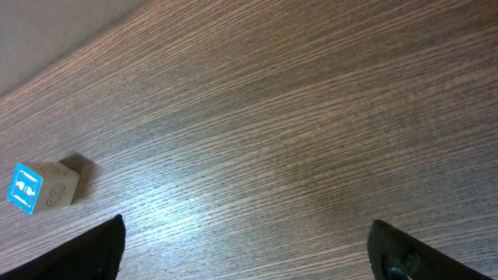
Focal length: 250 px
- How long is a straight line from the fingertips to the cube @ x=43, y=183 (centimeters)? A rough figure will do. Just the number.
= 17
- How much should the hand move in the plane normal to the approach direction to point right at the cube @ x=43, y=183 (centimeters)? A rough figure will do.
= left 14, down 3
